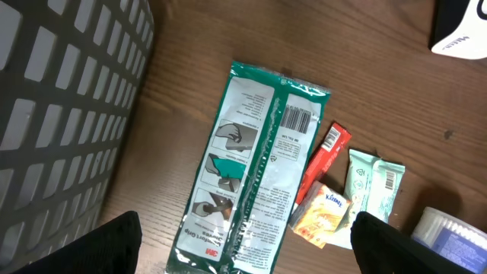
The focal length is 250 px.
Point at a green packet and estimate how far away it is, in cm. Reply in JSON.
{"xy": [269, 115], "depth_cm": 32.6}
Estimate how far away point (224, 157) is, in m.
0.320
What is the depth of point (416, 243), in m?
0.067
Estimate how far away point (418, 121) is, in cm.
36.4
